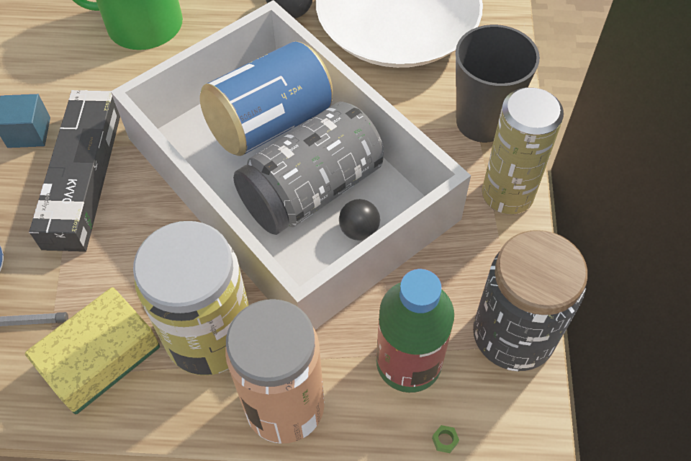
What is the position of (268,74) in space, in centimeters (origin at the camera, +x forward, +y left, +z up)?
(71.8, 7.1, 14.4)

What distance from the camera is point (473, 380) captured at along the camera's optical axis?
0.684 m

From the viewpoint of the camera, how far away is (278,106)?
2.355 feet

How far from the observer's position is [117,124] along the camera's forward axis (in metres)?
0.836

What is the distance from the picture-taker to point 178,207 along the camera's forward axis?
2.568 ft

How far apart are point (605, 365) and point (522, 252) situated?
2.774ft

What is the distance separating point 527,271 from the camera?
597 millimetres

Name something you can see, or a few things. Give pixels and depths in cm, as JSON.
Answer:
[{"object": "sponge", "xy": [93, 350], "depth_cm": 66.0}]

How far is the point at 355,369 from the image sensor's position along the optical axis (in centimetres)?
69.1

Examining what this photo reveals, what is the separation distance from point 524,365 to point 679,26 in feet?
2.167

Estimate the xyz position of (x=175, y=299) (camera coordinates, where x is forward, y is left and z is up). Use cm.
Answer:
(57.4, 12.5, -5.1)

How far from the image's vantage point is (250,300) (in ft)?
2.386

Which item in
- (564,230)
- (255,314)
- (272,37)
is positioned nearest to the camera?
(255,314)

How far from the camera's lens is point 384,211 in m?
0.774

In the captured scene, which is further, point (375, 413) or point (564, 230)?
point (564, 230)

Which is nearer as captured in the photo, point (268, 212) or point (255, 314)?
point (255, 314)

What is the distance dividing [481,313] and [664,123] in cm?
62.8

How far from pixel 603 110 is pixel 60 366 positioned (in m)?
1.117
